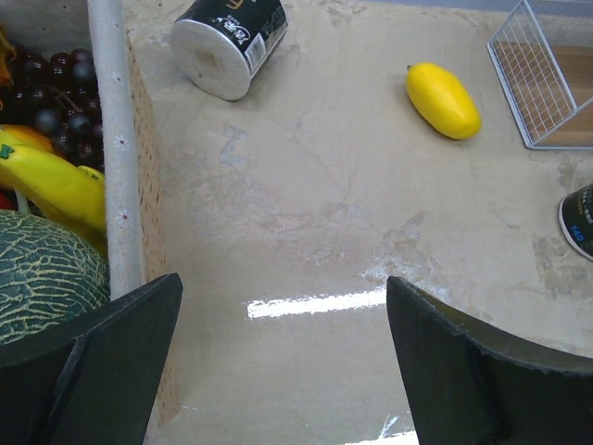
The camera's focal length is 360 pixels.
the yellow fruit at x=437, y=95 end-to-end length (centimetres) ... 11.5
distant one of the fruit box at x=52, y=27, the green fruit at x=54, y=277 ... fruit box
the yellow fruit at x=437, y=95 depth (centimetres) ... 45.1
